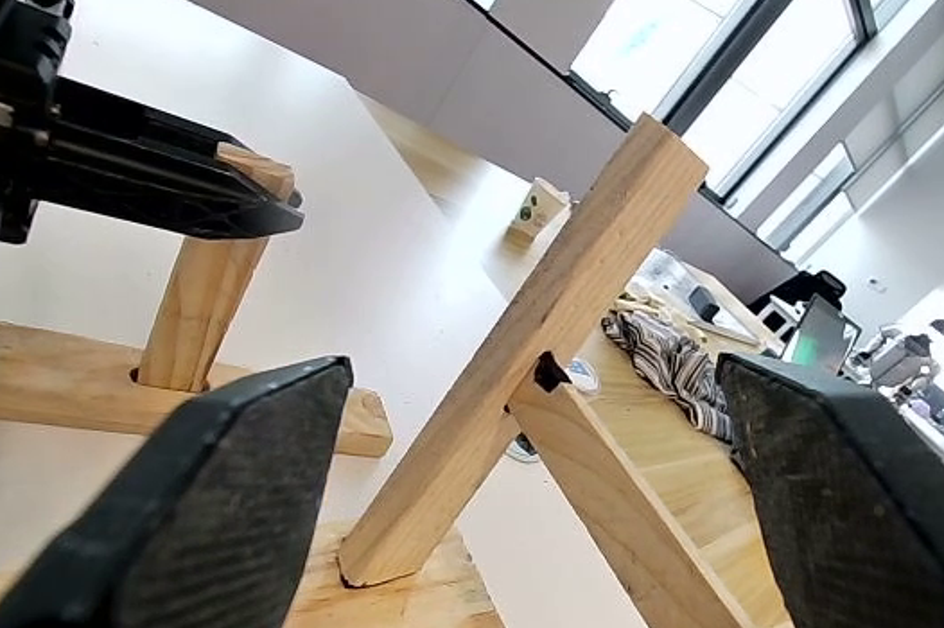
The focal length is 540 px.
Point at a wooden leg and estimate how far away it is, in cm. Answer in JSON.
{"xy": [636, 200], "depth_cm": 18.8}
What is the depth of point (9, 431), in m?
0.21
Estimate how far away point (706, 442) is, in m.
0.68
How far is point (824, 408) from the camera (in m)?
0.07
